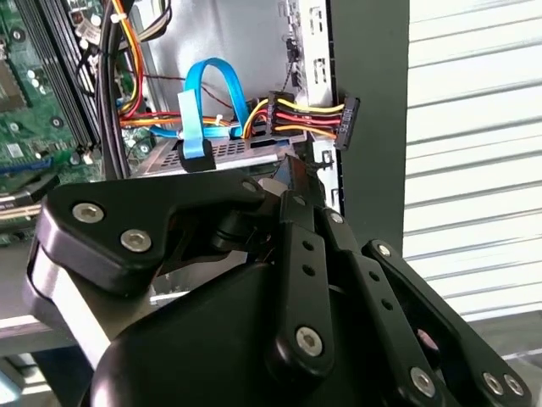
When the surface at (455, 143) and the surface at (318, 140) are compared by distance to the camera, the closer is the surface at (318, 140).
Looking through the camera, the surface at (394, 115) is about 17.0 cm away.
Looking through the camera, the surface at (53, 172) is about 31.8 cm away.
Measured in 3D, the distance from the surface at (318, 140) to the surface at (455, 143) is 25.9 cm.
